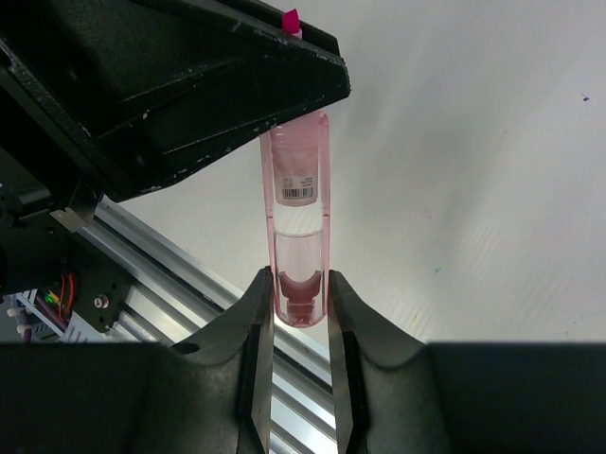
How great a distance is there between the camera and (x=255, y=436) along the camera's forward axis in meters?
0.08

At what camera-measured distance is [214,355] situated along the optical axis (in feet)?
0.22

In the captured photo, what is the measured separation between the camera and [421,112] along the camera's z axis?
0.25 meters

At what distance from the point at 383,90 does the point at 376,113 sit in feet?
0.05

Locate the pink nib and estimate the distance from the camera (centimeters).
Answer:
(291, 17), 11.7 centimeters

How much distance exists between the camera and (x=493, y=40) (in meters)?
0.23

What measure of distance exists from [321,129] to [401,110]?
0.14 metres

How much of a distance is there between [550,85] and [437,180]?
86mm

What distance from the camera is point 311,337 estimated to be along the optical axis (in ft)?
0.97

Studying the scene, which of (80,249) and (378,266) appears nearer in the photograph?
(378,266)

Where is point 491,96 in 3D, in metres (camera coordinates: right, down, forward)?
(0.119, -0.087, 0.236)

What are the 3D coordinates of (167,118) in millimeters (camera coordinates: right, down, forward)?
(-43, -35, 115)

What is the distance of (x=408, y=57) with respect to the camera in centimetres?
25.2

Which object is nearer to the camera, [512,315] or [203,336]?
[203,336]

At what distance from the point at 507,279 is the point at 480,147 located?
0.291ft

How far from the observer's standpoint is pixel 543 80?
22.6cm

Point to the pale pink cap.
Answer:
(300, 236)

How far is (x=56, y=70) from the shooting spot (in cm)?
9.4
